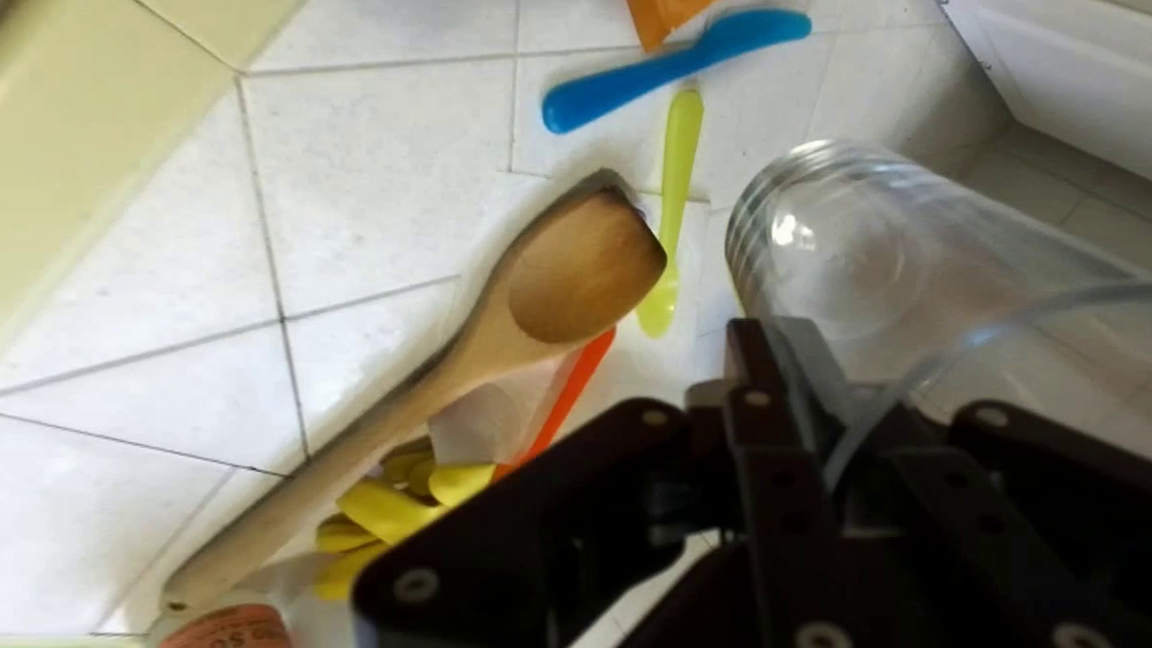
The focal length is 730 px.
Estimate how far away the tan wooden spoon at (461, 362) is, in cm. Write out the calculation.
Actual size ≈ 30.7 cm
Opposite edges: (163, 605), (640, 218)
Size in pixels = √((640 − 163)² + (605 − 218)²) = 614 px
Distance = focal length × actual size / size in pixels = 730 × 30.7 / 614 = 36.5 cm
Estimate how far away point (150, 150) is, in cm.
24.5
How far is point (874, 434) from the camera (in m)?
0.117
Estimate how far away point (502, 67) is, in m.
0.309
